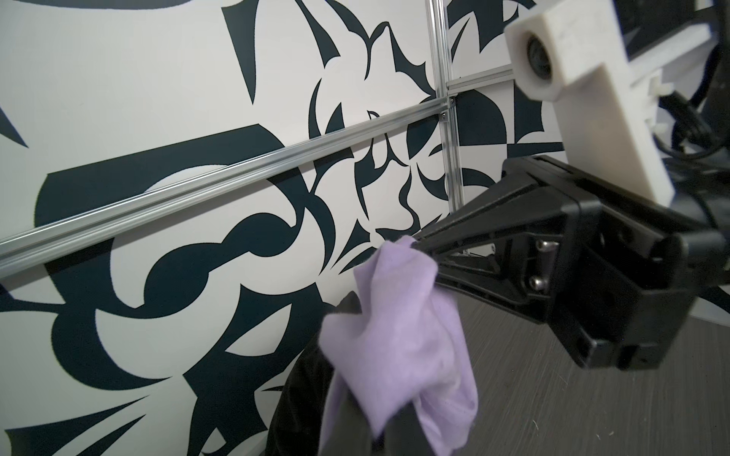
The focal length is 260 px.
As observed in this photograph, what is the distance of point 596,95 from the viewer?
102 mm

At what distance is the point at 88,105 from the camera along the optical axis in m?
0.280

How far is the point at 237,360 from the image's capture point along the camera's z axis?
1.417ft

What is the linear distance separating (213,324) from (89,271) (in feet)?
0.535

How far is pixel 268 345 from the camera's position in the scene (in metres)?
0.466

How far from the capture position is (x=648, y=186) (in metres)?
0.104

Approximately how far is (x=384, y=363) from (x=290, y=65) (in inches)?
17.88

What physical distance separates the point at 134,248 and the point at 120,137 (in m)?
0.128

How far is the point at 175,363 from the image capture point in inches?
14.79

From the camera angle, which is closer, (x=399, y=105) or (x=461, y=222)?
(x=461, y=222)

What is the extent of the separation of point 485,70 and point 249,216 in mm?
595

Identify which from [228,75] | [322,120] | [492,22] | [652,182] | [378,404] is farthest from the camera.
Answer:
[492,22]

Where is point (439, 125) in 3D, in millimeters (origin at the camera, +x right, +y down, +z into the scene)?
(183, -241, 704)

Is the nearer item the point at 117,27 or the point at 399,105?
the point at 117,27

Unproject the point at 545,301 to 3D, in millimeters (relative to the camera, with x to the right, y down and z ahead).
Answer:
(91, 41, 135)

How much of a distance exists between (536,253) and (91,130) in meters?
0.442

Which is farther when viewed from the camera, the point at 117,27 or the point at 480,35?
the point at 480,35

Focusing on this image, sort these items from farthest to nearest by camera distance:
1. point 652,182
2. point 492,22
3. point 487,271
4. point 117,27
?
point 492,22, point 117,27, point 487,271, point 652,182

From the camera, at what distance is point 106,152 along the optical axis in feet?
0.966

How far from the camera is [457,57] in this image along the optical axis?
63.2 centimetres

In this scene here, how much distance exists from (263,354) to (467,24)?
0.783m

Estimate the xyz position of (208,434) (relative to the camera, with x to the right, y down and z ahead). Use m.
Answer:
(-0.269, 0.330, 0.416)

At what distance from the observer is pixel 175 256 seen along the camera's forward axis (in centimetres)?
35.5
